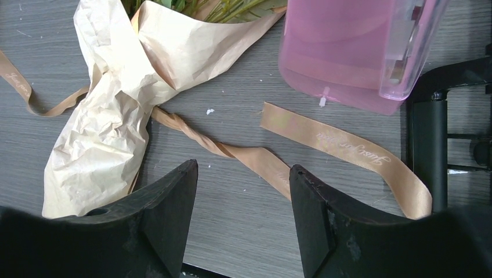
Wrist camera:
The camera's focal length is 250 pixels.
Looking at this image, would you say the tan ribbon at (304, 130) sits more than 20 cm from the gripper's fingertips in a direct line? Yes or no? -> no
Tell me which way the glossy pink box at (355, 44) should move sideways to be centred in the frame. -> left
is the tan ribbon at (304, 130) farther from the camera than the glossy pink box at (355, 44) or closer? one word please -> farther
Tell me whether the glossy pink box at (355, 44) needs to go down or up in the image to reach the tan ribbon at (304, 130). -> down
